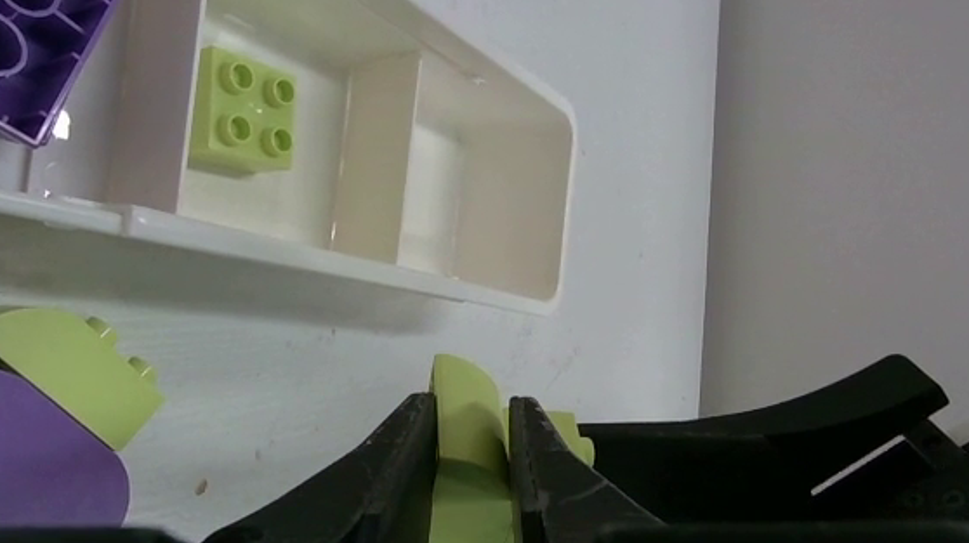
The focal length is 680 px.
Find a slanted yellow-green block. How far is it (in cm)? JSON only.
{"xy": [63, 353], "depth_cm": 16.7}
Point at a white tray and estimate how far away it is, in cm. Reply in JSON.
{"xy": [426, 186], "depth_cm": 31.6}
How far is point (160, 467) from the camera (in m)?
0.223
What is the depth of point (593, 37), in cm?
45.3
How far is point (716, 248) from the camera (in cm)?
73.4
